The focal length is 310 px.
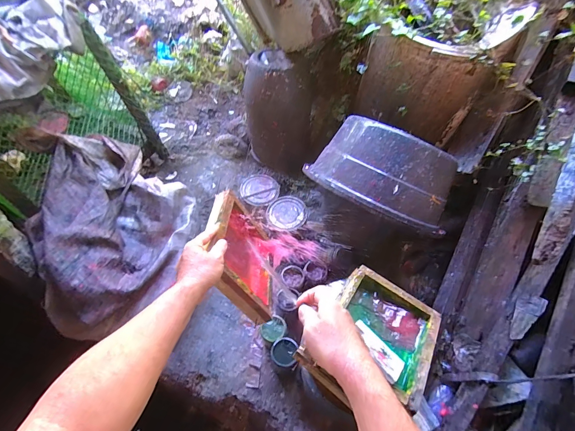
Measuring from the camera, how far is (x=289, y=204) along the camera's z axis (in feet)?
4.354

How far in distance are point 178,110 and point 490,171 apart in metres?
1.786

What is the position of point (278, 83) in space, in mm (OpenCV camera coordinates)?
(-41, -575, 1333)

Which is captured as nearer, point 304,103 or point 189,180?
point 304,103

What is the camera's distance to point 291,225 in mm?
1254

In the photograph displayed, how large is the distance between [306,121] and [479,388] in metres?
1.264

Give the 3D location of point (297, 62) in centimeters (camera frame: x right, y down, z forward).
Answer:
(4.2, -66.1, 132.4)

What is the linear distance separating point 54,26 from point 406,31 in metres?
1.146

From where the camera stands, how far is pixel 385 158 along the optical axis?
37.22 inches

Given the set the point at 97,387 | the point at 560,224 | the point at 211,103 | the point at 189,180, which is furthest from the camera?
the point at 211,103

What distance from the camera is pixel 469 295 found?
1115mm

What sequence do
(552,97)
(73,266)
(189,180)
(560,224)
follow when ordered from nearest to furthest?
1. (560,224)
2. (73,266)
3. (552,97)
4. (189,180)

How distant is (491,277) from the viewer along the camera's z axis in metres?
1.112

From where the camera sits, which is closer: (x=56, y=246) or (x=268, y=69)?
(x=56, y=246)

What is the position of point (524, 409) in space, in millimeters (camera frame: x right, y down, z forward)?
(730, 600, 947)

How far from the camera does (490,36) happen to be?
1052 mm

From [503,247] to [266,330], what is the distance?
3.015 feet

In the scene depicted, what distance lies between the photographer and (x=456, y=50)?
3.309ft

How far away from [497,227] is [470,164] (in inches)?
10.13

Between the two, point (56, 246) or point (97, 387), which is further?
point (56, 246)

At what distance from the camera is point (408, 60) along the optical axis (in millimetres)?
1097

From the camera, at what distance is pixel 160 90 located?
79.17 inches

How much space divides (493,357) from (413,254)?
551mm
